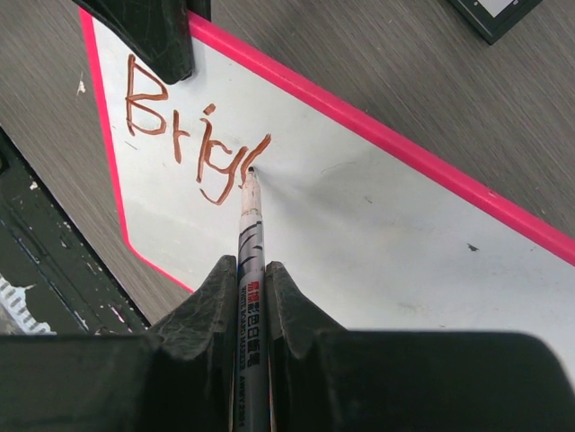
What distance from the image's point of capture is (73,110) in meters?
0.382

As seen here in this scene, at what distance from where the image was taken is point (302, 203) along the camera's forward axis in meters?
0.185

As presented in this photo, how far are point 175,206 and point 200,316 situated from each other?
17.2 cm

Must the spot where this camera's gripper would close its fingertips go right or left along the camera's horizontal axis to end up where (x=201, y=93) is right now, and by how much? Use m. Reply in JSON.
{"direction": "left", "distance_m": 0.022}

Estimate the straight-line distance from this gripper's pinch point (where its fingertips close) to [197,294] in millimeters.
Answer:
45

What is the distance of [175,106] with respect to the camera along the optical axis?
17.3 centimetres

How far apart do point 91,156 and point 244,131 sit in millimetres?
288

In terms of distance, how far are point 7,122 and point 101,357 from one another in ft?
1.537

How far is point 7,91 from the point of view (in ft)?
1.266

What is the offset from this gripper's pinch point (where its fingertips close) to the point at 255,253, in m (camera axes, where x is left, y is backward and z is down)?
(-0.002, 0.008, -0.006)

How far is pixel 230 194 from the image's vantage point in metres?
0.209

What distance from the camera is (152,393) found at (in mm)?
40

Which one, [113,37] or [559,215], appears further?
[559,215]

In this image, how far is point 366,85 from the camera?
0.355 m

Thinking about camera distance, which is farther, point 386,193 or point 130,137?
point 130,137

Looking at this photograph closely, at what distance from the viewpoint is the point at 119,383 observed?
0.106 ft

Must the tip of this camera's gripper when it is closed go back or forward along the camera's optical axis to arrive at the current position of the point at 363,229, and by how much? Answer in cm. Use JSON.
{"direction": "forward", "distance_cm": 2.9}

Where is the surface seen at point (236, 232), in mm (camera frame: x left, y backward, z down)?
(31, -237, 10)

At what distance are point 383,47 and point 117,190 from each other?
256 millimetres

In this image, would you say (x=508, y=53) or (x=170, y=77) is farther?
(x=508, y=53)

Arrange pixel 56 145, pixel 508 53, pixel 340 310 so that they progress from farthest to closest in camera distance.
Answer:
1. pixel 56 145
2. pixel 508 53
3. pixel 340 310

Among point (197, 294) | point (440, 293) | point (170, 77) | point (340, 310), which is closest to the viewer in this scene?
point (197, 294)

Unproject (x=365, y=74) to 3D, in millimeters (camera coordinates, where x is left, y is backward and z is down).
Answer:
(-69, -354, -127)

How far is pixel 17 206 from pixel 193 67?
0.360m

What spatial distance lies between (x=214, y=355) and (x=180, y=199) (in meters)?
0.185

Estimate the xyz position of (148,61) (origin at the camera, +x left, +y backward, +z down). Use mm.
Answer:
(52, -142, -58)

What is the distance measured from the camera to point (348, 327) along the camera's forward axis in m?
0.259
